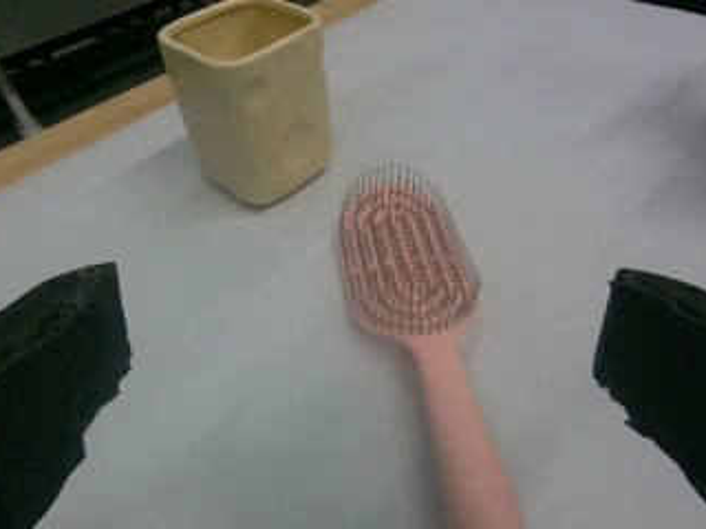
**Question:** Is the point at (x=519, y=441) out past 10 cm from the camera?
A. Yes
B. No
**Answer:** A

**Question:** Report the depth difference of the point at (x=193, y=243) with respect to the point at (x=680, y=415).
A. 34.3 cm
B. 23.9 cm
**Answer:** B

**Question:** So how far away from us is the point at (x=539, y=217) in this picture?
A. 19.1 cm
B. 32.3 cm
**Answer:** B

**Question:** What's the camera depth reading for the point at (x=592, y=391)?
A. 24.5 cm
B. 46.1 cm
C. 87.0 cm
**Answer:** A

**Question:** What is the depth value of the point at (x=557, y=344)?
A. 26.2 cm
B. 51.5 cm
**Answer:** A

